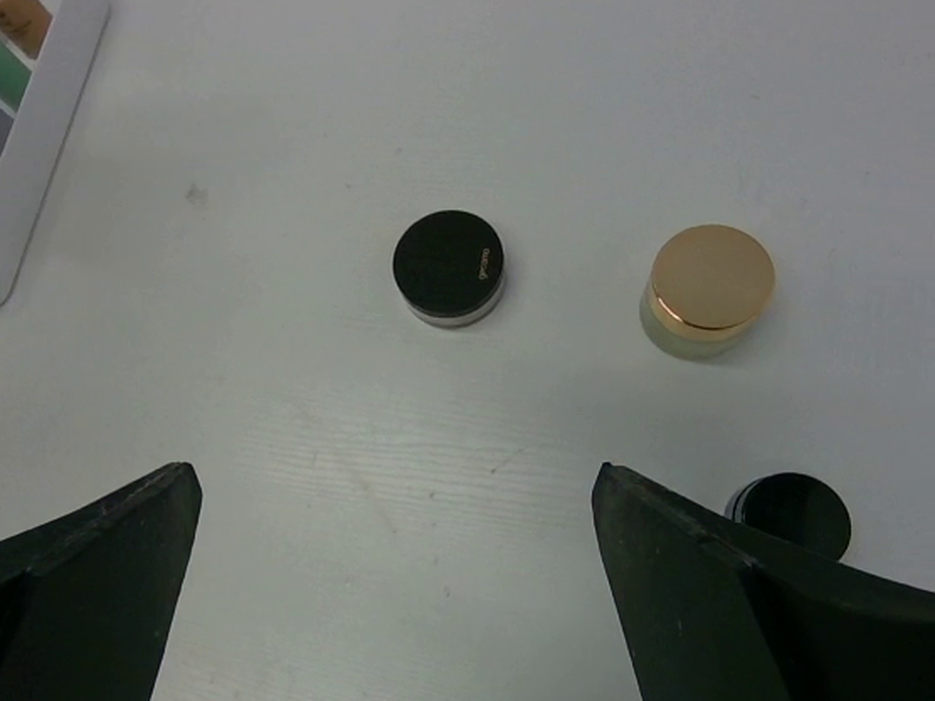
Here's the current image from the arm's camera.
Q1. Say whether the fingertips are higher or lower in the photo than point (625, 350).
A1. Lower.

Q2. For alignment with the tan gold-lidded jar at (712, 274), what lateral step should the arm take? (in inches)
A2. Right 5.9 inches.

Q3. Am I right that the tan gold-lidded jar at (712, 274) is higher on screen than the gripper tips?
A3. Yes.

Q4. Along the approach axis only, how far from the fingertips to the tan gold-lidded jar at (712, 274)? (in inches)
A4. 6.4 inches.

